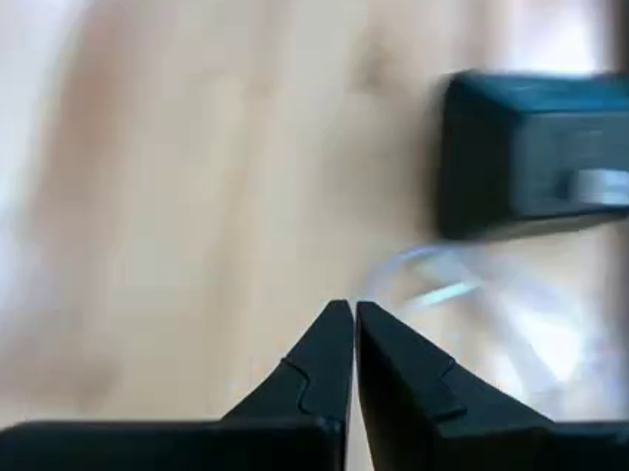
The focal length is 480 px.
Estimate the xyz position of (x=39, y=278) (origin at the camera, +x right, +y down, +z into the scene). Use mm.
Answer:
(-110, 17, 191)

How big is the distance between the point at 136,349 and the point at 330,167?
0.409 ft

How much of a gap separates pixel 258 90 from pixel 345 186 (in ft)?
0.211

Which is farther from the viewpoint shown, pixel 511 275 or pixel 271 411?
pixel 511 275

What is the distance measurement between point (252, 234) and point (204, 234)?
2.2 centimetres

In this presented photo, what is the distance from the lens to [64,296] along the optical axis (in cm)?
19.3

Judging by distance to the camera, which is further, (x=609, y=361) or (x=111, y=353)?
(x=609, y=361)

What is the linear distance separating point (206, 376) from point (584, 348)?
8.38 inches

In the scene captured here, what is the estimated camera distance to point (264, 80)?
241 mm

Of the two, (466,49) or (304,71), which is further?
(466,49)

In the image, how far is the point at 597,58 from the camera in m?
0.326

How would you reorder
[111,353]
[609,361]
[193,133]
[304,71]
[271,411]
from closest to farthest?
[271,411] < [111,353] < [193,133] < [304,71] < [609,361]

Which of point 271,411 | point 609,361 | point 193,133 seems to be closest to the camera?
point 271,411

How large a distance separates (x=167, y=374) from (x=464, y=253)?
0.162 meters

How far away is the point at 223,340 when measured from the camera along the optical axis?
20.9cm

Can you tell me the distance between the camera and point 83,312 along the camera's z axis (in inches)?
7.63

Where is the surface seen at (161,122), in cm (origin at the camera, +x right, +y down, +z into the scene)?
(-7.0, -5.1, 22.0)

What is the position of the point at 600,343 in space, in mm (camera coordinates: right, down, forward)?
(168, 63, 277)

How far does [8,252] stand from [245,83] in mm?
129

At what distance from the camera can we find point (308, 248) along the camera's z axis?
0.231m

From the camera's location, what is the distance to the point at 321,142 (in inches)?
9.63

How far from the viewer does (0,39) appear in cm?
20.4

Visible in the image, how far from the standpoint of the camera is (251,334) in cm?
21.4
